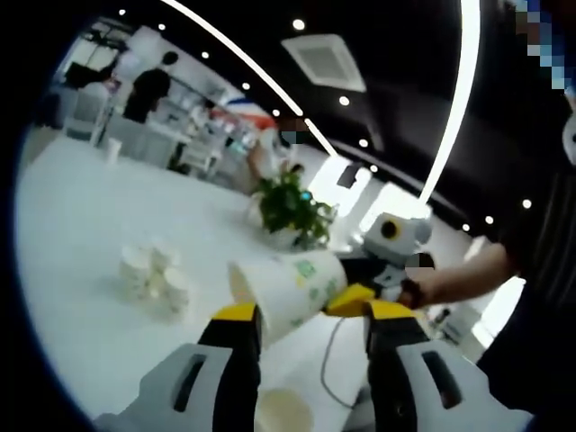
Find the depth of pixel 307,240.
Approximately 0.866 meters.
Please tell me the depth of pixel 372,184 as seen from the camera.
Approximately 5.088 meters.
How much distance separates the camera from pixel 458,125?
Approximately 1.400 meters.
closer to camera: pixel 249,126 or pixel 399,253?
Pixel 399,253.
